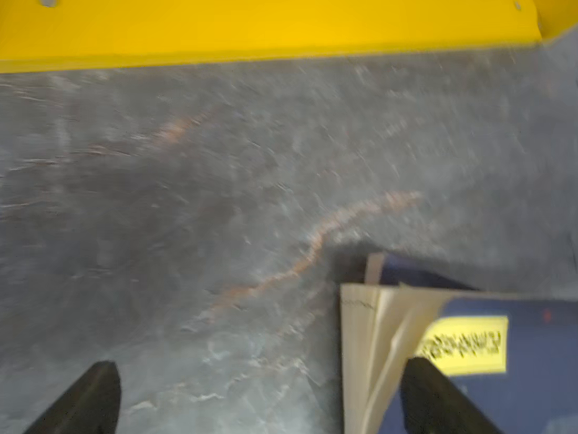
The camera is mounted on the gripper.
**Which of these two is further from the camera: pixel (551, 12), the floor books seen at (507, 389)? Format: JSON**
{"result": "pixel (551, 12)"}

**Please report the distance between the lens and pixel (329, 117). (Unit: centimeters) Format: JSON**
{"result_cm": 26.1}

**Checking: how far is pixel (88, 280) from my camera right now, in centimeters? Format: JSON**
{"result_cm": 17.8}

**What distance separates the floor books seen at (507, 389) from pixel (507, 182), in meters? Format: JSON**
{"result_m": 0.159}

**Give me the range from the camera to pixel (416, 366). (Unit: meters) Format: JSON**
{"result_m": 0.096}

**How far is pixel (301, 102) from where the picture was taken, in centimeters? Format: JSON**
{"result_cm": 25.3}

